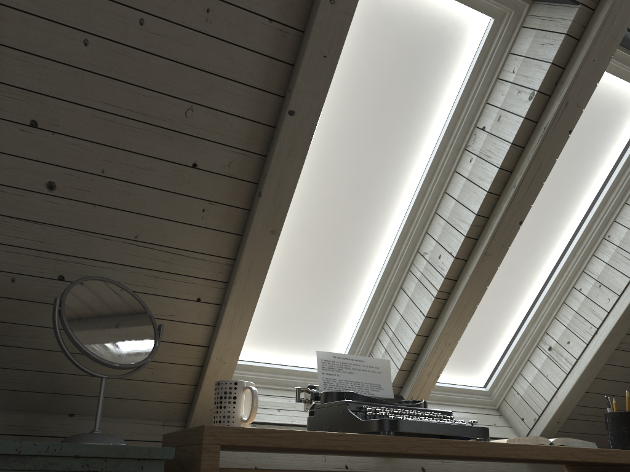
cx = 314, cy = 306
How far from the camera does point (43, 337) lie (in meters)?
1.20

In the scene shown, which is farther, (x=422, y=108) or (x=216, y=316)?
(x=422, y=108)

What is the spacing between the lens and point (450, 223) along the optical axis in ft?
4.76

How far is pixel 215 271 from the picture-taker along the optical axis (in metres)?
1.24

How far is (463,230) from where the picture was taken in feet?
4.57

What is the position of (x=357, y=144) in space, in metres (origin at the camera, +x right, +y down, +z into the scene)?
(0.11, -0.43, 1.44)

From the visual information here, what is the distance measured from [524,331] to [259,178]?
3.97ft

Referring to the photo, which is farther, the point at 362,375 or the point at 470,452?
the point at 362,375

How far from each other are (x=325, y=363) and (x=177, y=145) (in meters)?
0.67

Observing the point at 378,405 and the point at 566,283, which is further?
the point at 566,283

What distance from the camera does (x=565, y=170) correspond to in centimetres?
168

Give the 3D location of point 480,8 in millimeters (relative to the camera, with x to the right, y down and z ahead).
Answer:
(396, -711, 1293)

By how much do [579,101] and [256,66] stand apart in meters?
0.74

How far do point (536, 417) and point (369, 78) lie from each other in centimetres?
126

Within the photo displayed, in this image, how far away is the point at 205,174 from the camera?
3.66 ft

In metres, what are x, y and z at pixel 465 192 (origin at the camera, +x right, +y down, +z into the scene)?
(0.39, -0.30, 1.41)

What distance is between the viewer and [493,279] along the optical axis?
183 centimetres

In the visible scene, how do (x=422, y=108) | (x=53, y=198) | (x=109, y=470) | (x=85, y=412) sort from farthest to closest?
(x=422, y=108), (x=85, y=412), (x=53, y=198), (x=109, y=470)

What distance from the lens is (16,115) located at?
0.97 meters

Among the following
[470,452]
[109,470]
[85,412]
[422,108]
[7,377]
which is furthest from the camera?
[422,108]

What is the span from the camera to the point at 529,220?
1.74 meters

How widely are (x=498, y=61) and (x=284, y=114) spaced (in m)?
0.64

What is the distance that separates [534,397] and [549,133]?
1001 millimetres
